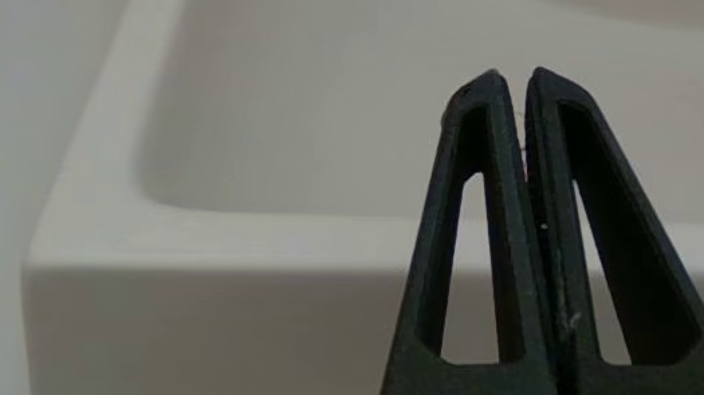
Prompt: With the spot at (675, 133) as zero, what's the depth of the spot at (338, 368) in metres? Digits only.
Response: -0.215

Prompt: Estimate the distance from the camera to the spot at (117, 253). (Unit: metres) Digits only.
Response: 0.176

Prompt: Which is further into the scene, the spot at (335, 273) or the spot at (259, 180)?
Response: spot at (259, 180)

